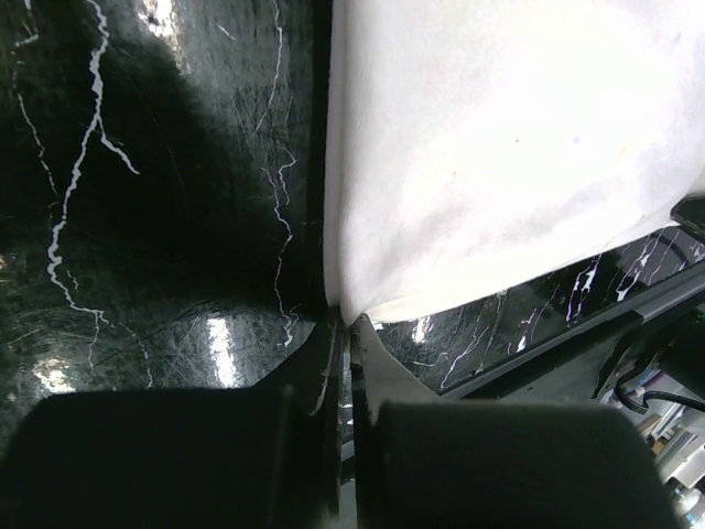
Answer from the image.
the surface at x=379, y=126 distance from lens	11.0 centimeters
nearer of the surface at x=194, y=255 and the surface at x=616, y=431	the surface at x=616, y=431
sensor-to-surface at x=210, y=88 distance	9.3 centimeters
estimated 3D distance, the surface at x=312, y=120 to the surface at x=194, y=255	4.6 centimeters
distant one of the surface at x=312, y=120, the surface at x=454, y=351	the surface at x=454, y=351
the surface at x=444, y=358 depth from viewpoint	21.4 centimeters
